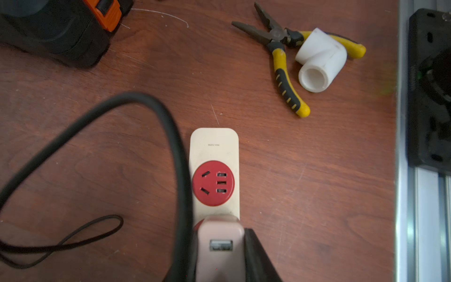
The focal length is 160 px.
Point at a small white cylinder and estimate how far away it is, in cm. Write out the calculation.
Location: (321, 55)
Edges: (299, 49), (336, 75)
Span in pixels = sqrt((336 - 299)^2 + (75 - 49)^2) = 45 px
Physical span ≈ 4.3 cm
Distance from the camera = focal length * physical span / span in pixels = 160 * 4.3 / 45 = 15.3 cm
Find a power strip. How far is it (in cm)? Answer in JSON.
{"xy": [215, 143], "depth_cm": 14.1}
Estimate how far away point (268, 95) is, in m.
0.173
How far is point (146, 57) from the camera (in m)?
0.181
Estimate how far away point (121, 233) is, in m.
0.151
